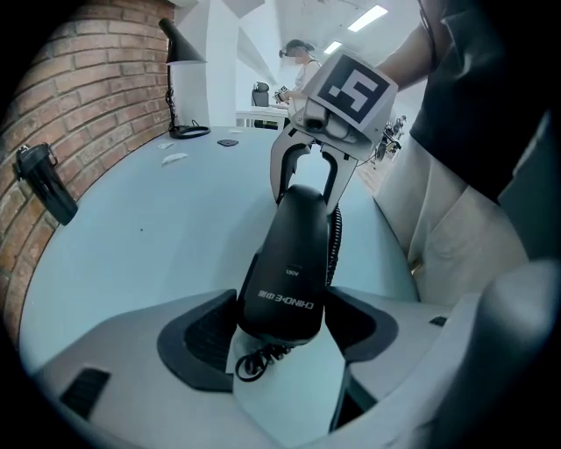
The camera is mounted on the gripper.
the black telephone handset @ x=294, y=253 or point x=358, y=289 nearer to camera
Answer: the black telephone handset @ x=294, y=253
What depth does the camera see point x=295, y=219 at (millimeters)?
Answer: 125 mm
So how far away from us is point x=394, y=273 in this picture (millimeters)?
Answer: 152 mm
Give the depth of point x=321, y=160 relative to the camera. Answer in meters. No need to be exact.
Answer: 0.36 m
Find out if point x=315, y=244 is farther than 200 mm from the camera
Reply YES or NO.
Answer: NO
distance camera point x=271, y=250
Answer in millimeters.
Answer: 105 mm
